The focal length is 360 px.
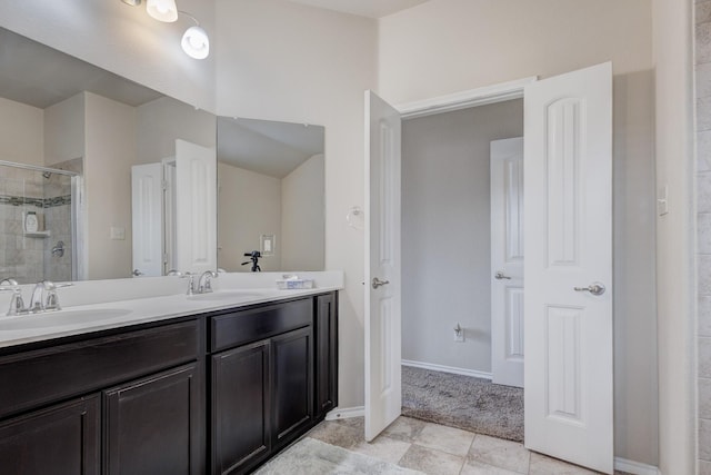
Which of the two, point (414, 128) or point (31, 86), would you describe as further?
point (414, 128)

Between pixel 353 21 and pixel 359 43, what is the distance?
0.16 metres

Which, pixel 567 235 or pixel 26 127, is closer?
pixel 26 127

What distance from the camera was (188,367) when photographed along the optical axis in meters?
1.49

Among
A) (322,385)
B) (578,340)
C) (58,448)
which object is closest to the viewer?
(58,448)

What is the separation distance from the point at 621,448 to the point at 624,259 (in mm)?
973

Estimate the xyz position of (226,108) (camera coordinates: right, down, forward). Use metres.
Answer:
(-0.85, -0.84, 2.36)

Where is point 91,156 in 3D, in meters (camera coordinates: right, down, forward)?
(-1.26, -0.39, 1.73)

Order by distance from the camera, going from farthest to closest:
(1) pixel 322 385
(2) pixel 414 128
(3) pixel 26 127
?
(2) pixel 414 128 > (1) pixel 322 385 > (3) pixel 26 127

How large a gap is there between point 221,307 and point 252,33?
6.02 feet

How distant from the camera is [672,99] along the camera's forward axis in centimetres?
147

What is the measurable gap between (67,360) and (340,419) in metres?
1.72

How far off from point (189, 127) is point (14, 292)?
4.00ft

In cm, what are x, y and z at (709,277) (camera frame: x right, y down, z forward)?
(120, 14, 123)

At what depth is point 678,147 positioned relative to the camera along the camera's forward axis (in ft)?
4.58

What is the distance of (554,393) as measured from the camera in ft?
6.36

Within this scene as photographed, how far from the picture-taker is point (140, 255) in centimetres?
190

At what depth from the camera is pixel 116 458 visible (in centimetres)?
123

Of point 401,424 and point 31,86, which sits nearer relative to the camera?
point 31,86

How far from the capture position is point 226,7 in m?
2.34

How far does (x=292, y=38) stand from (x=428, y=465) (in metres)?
2.74

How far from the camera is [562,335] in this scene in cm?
193

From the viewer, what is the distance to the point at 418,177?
3531 millimetres
